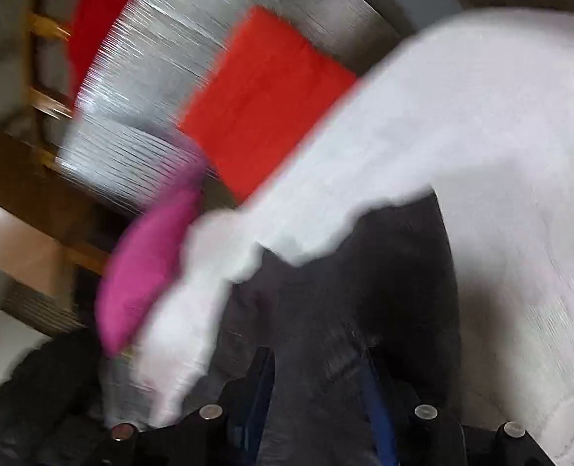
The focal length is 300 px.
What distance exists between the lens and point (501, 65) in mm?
212

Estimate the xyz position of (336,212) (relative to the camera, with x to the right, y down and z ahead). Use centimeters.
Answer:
(5.3, -2.2, 32.3)

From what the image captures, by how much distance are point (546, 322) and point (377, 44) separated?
0.736m

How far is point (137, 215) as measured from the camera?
97.2 centimetres

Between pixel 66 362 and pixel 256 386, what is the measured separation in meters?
0.877

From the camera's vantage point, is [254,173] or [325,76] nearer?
[325,76]

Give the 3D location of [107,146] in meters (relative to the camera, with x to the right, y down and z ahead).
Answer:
(-0.556, -0.284, 0.794)

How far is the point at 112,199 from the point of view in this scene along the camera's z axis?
3.012 feet

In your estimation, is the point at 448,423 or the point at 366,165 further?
the point at 366,165

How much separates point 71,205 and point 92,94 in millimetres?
405

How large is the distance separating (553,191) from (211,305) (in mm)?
518

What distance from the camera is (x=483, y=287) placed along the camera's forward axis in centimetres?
14.9

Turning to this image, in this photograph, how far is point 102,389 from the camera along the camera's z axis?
2.137ft

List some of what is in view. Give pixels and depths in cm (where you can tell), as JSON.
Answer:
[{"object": "silver mat", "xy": [191, 50], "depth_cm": 65.8}, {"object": "jacket", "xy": [358, 282]}]

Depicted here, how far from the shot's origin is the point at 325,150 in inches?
17.32

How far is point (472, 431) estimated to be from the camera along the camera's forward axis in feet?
0.190

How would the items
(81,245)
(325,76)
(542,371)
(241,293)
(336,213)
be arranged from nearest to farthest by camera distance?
(542,371)
(336,213)
(241,293)
(325,76)
(81,245)

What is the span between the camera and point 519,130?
171 mm
